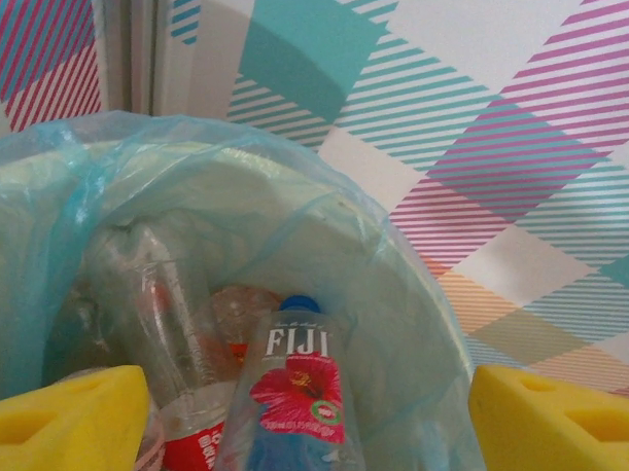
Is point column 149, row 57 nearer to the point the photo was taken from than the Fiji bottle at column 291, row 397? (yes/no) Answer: no
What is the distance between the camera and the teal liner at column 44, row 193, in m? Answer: 0.182m
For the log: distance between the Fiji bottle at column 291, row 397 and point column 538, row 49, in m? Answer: 0.244m
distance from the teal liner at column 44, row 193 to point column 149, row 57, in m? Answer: 0.185m
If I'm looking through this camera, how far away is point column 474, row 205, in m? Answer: 0.347m
